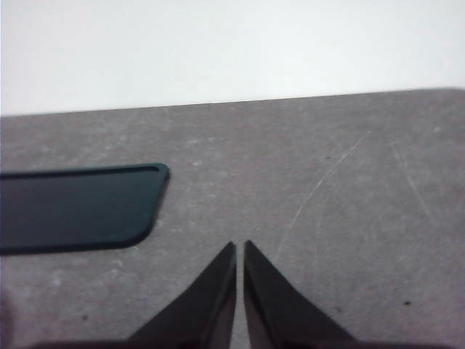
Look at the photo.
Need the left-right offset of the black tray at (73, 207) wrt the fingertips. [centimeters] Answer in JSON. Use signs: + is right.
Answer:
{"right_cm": -19.5}
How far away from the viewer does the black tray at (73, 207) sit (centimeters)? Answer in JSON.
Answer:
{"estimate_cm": 38.9}
